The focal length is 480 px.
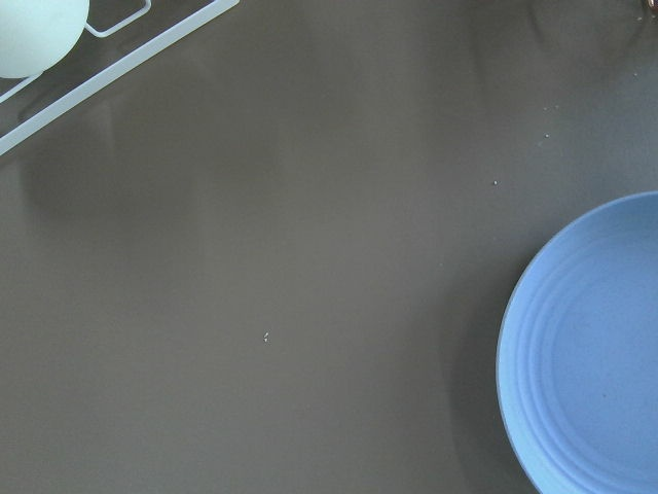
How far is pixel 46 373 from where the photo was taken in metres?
0.32

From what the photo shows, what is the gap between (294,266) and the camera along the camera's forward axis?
324 mm

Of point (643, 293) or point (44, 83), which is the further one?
point (44, 83)

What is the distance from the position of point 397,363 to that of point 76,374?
0.21 m

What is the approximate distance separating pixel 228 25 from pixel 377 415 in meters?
0.29

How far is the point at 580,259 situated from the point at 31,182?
1.229 feet

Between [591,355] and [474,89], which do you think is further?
[474,89]

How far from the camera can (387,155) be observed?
1.081 ft

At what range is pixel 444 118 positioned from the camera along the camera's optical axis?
33.1 centimetres

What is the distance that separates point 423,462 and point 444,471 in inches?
0.59

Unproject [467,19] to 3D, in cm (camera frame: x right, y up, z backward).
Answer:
(9.7, 16.3, -33.7)

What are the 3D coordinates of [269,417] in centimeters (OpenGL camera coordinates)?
(-3.9, -11.1, -31.6)

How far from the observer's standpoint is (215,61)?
0.34 metres

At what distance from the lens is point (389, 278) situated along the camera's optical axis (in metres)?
0.32

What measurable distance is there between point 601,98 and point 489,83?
0.255 ft

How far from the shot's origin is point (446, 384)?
31.6 cm

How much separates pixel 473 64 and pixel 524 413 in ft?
0.77

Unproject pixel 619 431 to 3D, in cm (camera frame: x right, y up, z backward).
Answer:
(18.6, -11.7, -30.5)

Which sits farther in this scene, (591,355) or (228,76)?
(228,76)

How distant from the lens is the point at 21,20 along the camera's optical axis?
0.23 meters

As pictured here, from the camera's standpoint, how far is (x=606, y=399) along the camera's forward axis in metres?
0.31
